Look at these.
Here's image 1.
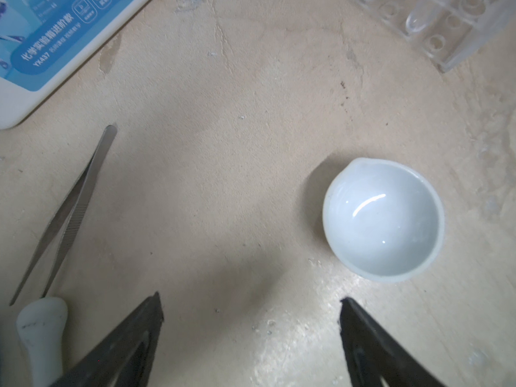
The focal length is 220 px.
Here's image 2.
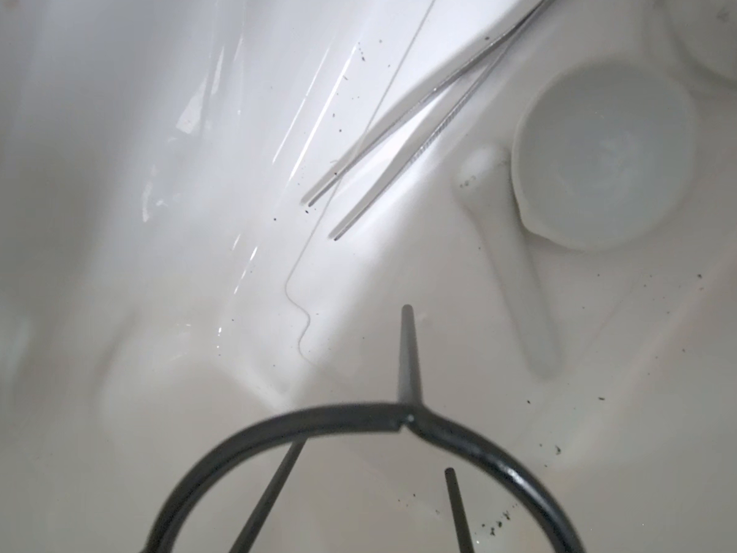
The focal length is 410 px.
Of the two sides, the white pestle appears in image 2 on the right.
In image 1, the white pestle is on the left.
